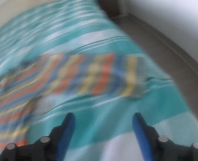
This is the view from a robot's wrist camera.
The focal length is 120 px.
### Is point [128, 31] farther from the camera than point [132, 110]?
Yes.

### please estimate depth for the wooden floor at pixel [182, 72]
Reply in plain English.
Somewhere near 76.8 cm.

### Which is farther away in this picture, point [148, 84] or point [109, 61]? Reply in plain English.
The farther one is point [109, 61].

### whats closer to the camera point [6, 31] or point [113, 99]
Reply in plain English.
Point [113, 99] is the nearer one.

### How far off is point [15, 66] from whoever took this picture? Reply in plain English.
Estimated at 43.4 cm.

